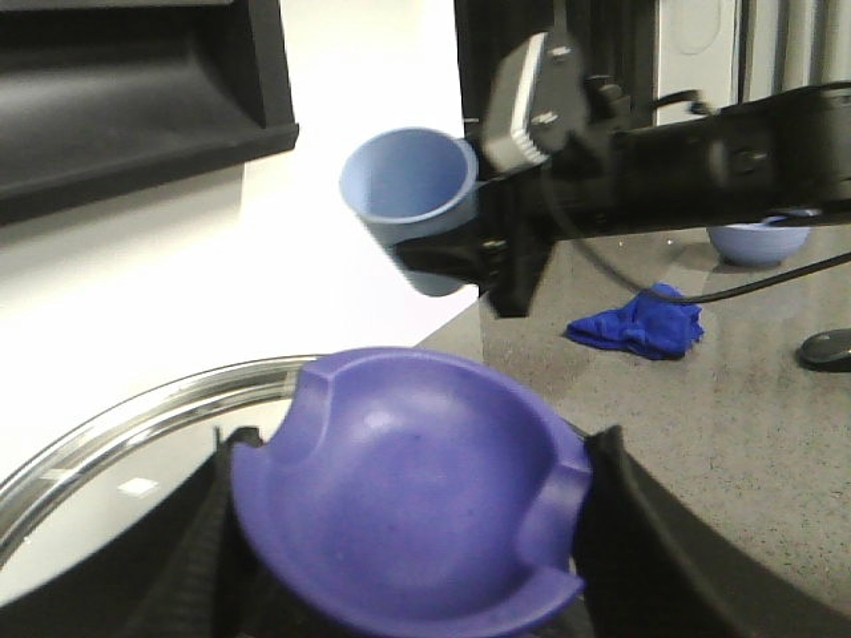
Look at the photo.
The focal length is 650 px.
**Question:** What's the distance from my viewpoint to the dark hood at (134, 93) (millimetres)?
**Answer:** 471mm

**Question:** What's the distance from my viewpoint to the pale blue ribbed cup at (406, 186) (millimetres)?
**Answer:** 427mm

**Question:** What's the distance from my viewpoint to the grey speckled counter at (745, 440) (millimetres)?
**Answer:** 625mm

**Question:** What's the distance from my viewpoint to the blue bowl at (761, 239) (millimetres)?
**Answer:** 958mm

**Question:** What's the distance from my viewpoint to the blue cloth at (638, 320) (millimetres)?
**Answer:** 822mm

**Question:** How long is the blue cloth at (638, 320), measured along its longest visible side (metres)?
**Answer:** 0.127m

